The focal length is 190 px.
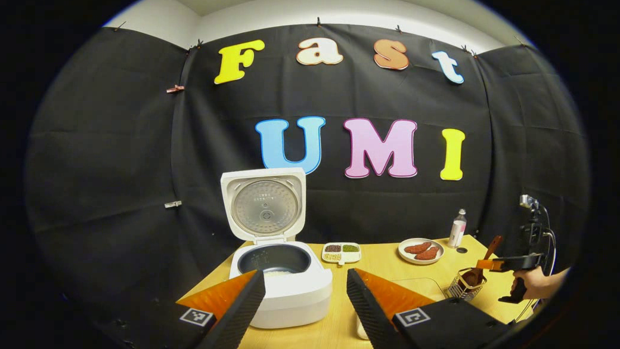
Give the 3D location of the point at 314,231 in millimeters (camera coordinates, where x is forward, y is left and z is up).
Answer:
(914, -24, -321)

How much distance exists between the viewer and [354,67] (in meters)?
0.815

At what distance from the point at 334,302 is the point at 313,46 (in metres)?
1.276

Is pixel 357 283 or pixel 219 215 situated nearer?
pixel 357 283

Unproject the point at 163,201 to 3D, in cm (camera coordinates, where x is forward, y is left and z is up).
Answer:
(77.6, 76.6, -14.7)

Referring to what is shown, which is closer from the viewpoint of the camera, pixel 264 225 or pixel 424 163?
pixel 264 225

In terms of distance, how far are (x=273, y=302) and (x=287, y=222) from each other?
1.034ft

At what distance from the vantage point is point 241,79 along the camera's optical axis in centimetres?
85.6

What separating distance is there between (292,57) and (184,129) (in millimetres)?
740

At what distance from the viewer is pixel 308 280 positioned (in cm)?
33.1

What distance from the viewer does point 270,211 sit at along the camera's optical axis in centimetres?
55.7

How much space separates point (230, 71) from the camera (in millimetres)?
851

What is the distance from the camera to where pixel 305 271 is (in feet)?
1.345

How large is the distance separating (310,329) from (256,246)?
332 millimetres

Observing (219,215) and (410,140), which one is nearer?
(410,140)

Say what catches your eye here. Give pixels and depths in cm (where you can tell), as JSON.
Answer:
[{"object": "white rice cooker", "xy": [290, 292], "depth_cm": 29.4}, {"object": "wire chopstick holder", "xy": [463, 288]}, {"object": "wooden spoon", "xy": [486, 258]}, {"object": "wooden table", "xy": [326, 343]}, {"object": "small bottle", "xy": [457, 228], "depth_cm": 61.4}]

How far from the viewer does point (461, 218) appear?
61.9cm

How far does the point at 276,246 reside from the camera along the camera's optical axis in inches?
21.51
